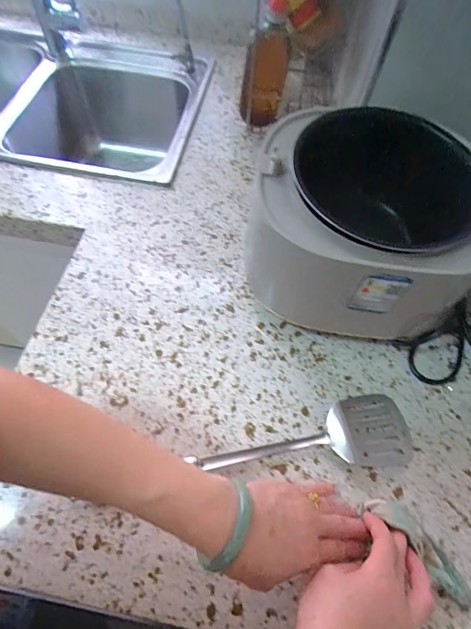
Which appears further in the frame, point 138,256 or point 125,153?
point 125,153

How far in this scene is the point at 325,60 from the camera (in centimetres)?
62.6

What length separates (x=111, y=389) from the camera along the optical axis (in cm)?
42.9

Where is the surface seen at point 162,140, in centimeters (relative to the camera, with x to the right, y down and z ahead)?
(-19.5, -46.5, 97.8)

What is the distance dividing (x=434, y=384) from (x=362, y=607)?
0.267 meters

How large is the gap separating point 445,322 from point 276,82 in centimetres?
45.3

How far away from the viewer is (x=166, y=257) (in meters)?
0.525

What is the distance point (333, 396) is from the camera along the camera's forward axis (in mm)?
437

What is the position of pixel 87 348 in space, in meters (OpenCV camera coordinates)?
(-0.183, 0.042, 0.451)

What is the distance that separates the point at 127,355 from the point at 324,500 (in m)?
0.271

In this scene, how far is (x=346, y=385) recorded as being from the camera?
0.444 metres

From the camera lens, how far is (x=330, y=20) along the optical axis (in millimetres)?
546

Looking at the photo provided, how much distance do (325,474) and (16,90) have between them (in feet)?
3.435

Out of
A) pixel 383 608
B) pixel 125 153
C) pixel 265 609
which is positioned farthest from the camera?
pixel 125 153

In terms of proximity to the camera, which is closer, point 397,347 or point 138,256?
point 397,347

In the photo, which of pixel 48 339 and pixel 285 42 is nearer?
pixel 48 339

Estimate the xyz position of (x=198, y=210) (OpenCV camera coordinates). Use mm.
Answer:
(-58, -163, 572)

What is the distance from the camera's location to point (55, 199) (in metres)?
0.561

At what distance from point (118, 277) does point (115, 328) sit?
0.257ft

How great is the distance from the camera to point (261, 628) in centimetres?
32.8

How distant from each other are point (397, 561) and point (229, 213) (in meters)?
0.475

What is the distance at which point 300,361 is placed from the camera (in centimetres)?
45.7

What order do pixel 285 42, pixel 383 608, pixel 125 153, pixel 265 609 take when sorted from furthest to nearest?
pixel 125 153 > pixel 285 42 > pixel 265 609 > pixel 383 608
